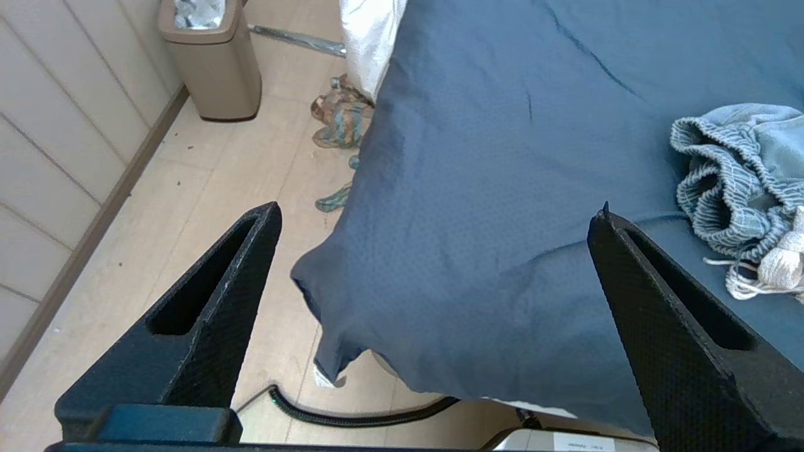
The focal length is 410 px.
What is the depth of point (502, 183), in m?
0.41
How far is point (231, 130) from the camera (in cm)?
121.2
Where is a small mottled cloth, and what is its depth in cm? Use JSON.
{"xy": [741, 189], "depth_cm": 38.6}
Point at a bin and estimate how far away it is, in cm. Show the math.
Pixel: (213, 52)
Endpoints: (177, 66), (252, 47)
Span in the image = sqrt((252 - 177)^2 + (66 - 47)^2) = 77 px
Physical span: about 19.8 cm
Depth = focal length * physical span / span in the image = 410 * 19.8 / 77 = 105.4 cm
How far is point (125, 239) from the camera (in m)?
1.05
